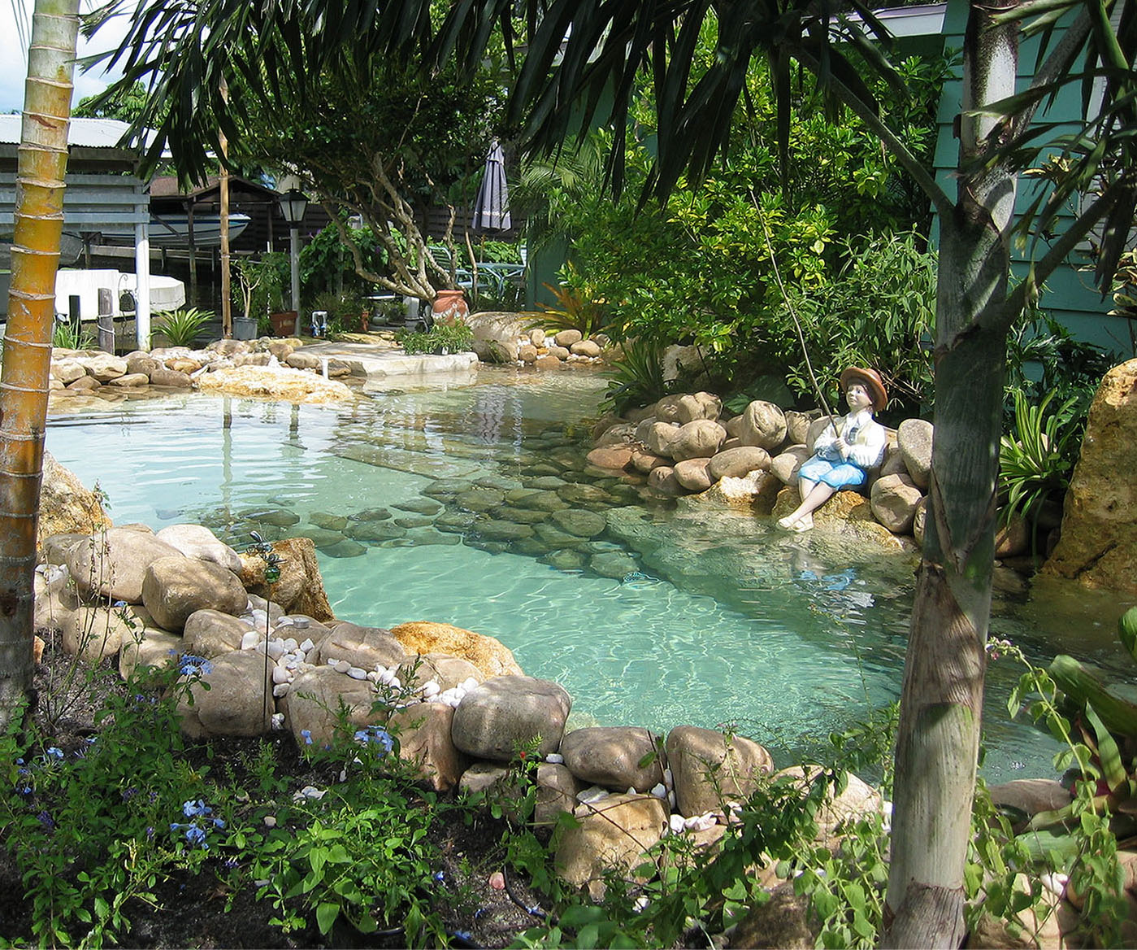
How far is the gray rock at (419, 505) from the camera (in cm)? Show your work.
Edge pixels: (393, 505), (437, 512)
Physical size ≈ 36.4 cm
Size in pixels = √((437 − 393)² + (512 − 505)²) = 45 px
Focal length ≈ 990 px
Distance from the camera = focal length × physical size ÷ size in pixels = 990 × 36.4 ÷ 45 = 800.8 cm
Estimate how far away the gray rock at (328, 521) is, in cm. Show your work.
Edge pixels: (309, 518), (347, 525)
Physical size ≈ 29.3 cm
Size in pixels = √((347 − 309)² + (525 − 518)²) = 39 px
Distance from the camera = focal length × physical size ÷ size in pixels = 990 × 29.3 ÷ 39 = 743.8 cm
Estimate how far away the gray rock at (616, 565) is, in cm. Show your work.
Edge pixels: (590, 559), (638, 570)
Physical size ≈ 34.3 cm
Size in pixels = √((638 − 590)² + (570 − 559)²) = 49 px
Distance from the camera = focal length × physical size ÷ size in pixels = 990 × 34.3 ÷ 49 = 693.0 cm
